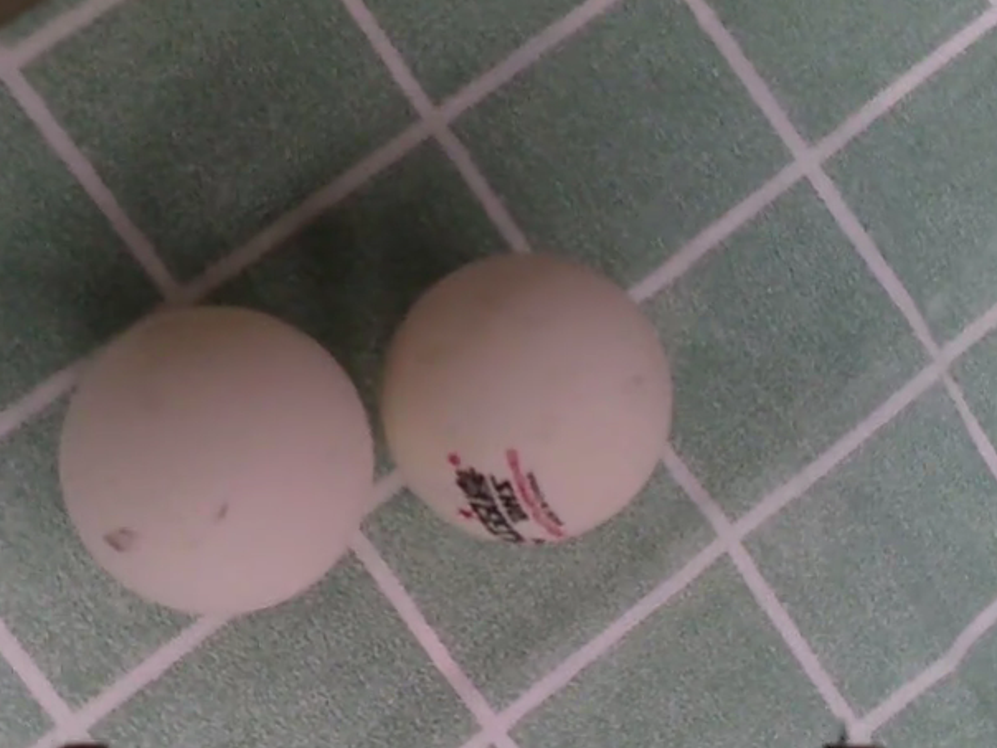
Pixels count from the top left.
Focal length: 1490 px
How far is the plain ball at <217, 443> from where the picture was taken (mm)? A rough figure will do.
Answer:
179 millimetres
To pick up the plain ball at <217, 443>, how wide is it across (mm)? A rough figure will do.
Answer:
39 millimetres
